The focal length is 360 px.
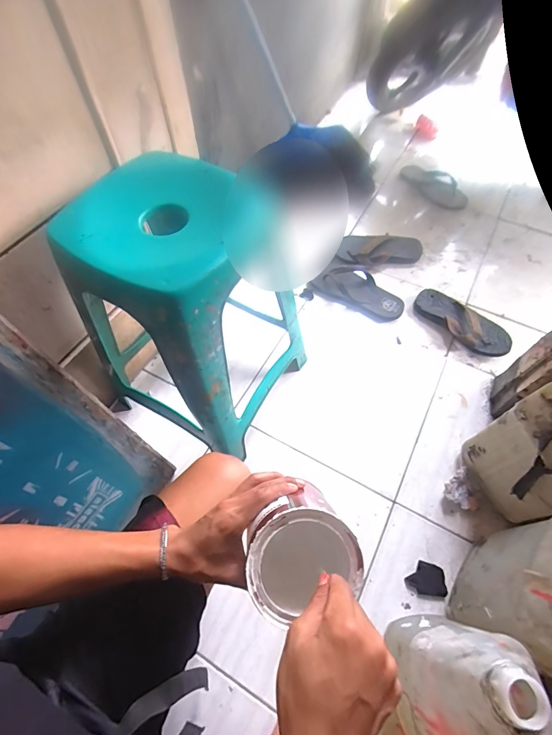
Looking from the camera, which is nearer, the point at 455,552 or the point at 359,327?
the point at 455,552

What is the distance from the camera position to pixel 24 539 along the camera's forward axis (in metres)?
0.35

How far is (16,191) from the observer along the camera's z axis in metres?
0.44

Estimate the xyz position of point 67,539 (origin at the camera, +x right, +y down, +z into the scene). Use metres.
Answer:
(-0.217, 0.180, 0.372)

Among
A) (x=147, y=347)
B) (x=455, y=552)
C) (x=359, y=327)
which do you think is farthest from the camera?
(x=359, y=327)

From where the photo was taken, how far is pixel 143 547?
38.6 centimetres

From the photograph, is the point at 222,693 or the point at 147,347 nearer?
the point at 222,693

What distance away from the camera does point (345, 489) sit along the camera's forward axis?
0.75 metres

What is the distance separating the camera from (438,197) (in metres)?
1.17

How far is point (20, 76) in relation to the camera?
1.235ft

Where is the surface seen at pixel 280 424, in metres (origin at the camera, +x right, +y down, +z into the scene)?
(0.011, 0.134, 0.846)

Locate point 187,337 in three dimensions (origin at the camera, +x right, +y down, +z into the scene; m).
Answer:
(-0.113, -0.038, 0.454)

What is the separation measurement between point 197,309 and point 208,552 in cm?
27.4

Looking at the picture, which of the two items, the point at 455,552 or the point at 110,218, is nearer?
the point at 110,218

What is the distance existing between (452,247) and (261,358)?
676 millimetres

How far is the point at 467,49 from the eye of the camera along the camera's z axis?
110.1 cm

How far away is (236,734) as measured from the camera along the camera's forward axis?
56.7 cm

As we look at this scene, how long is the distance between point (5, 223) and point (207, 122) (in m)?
0.57

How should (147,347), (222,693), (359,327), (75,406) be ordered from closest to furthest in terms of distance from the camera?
(75,406), (222,693), (147,347), (359,327)

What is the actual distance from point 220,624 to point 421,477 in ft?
1.57

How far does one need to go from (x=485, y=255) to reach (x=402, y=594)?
929mm

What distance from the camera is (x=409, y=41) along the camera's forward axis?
115.8 cm

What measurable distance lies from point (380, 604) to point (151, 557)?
0.47m
